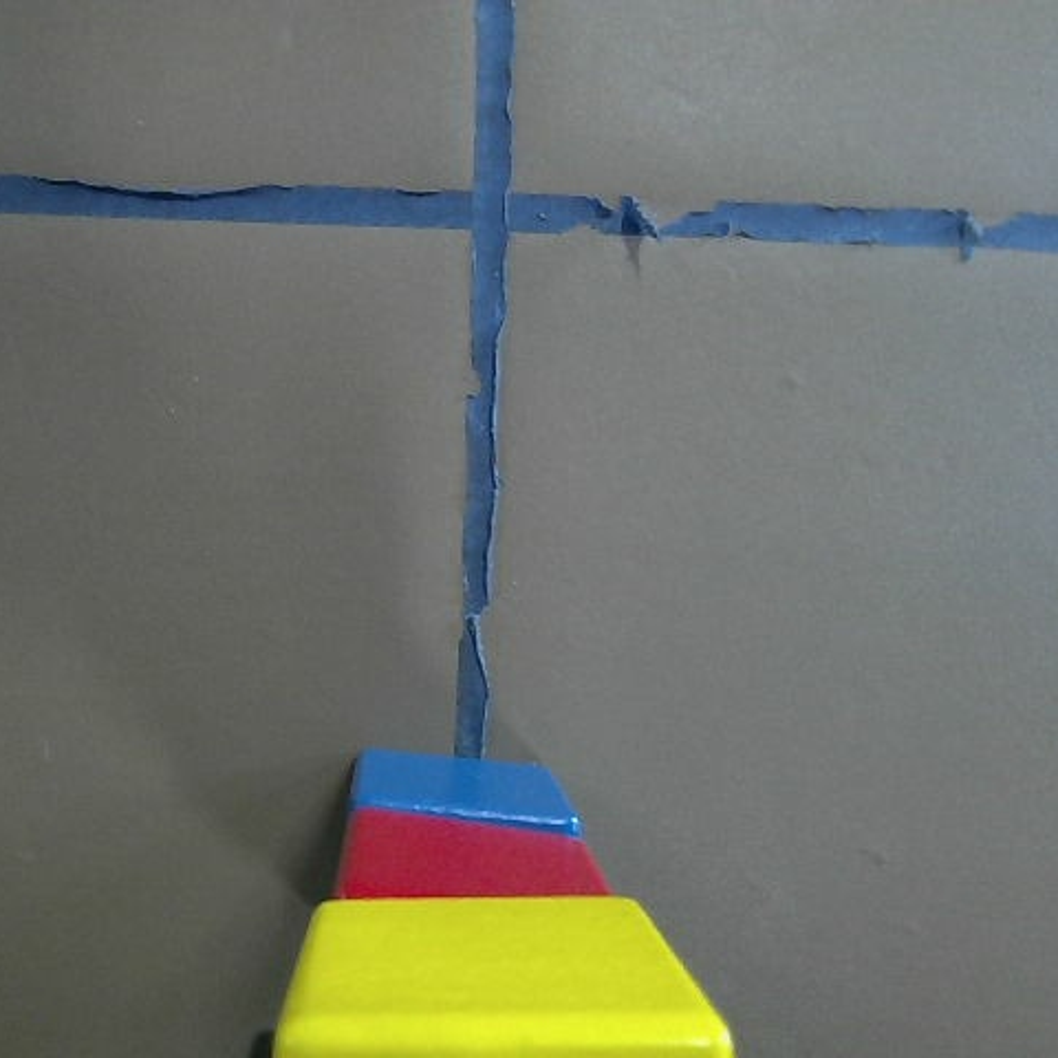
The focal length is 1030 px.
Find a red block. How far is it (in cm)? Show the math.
Location: (521, 854)
Opposite edges: (344, 854), (589, 854)
Size in pixels = 589 - 344 = 245 px
Actual size ≈ 5.0 cm
Distance from the camera = focal length * actual size / size in pixels = 1030 * 5.0 / 245 = 21.0 cm
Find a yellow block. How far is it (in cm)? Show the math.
Location: (514, 975)
Opposite edges: (294, 977), (691, 977)
Size in pixels = 691 - 294 = 397 px
Actual size ≈ 5.1 cm
Distance from the camera = focal length * actual size / size in pixels = 1030 * 5.1 / 397 = 13.2 cm
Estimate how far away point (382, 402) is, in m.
0.265
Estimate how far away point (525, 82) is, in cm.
26.4
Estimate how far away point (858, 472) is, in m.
0.268
